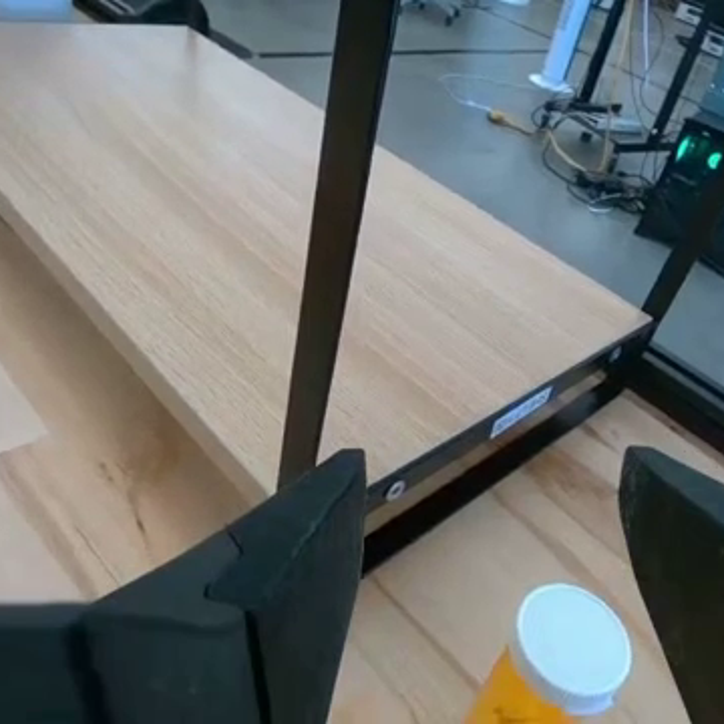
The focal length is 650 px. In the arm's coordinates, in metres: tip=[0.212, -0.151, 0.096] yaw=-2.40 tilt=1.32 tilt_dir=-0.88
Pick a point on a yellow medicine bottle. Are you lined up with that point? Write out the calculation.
Yellow medicine bottle: at (560, 672)
Going straight down, the gripper lands: below the image
Error right in the image ~ 0.028 m
Error up in the image ~ -0.002 m
Image right, in the arm's axes = (cos(yaw), sin(yaw)) = (cos(-2.40), sin(-2.40)) = (-0.737, -0.675)
Image up, in the arm's axes = (-sin(yaw), cos(yaw)) = (0.675, -0.737)
Move = error right * image right + error up * image up = 0.028 * (-0.737, -0.675) + (-0.002) * (0.675, -0.737) = (-0.022, -0.017) m
Goal = tip + move = (0.212, -0.151) + (-0.022, -0.017) = (0.190, -0.168) m
Length of the move = sqrt((-0.022)**2 + (-0.017)**2) = 0.028 m
Lined up (within 0.02 m)? 0.028 >= 0.02, so no
